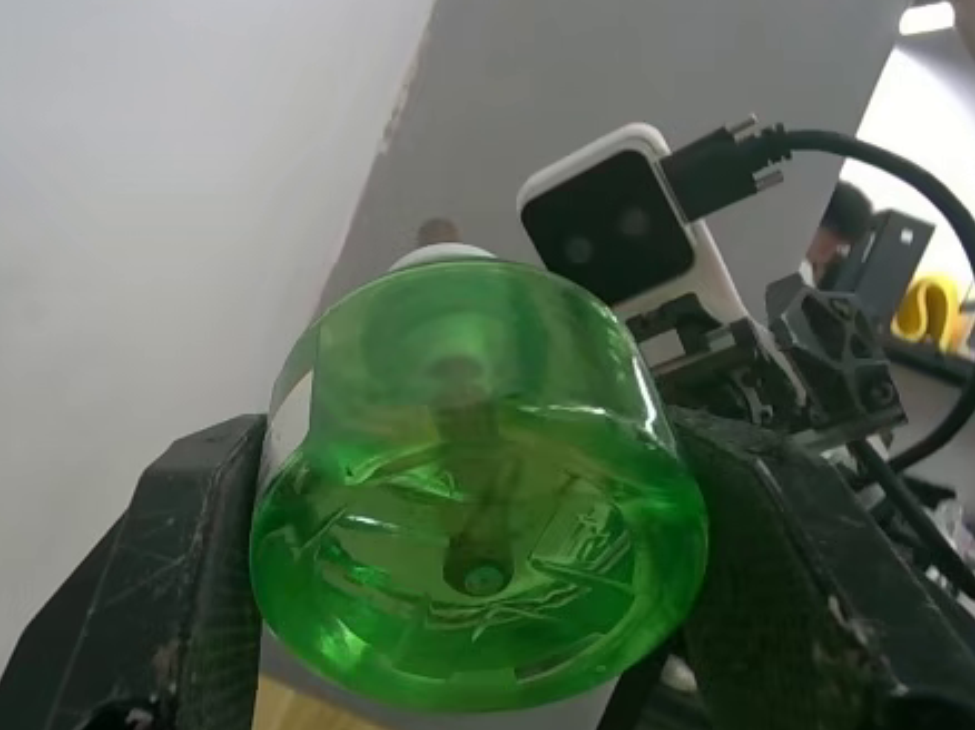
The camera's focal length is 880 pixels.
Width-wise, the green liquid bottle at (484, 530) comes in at 0.039 meters.
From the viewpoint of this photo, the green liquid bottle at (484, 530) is 0.083 meters away.
